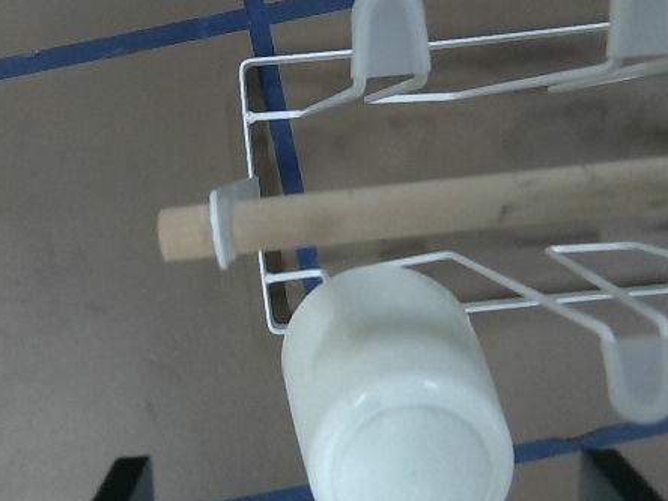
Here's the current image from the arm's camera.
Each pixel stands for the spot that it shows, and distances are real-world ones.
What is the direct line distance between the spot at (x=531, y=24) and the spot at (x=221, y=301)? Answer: 20.3 centimeters.
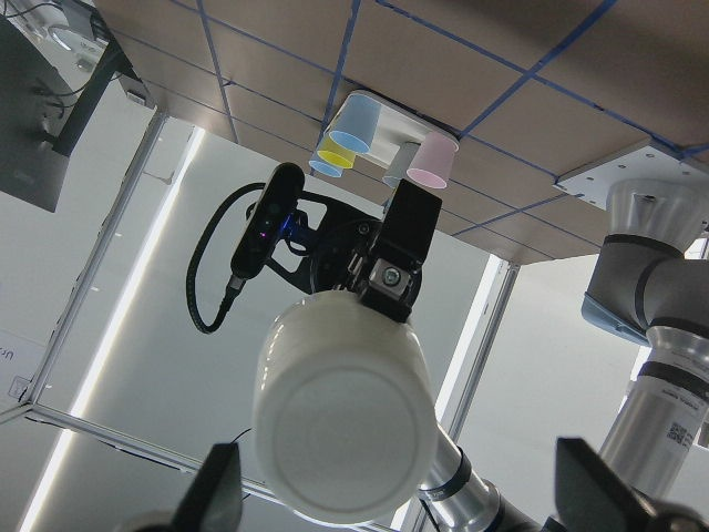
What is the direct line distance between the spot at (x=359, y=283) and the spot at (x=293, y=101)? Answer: 88.0 centimeters.
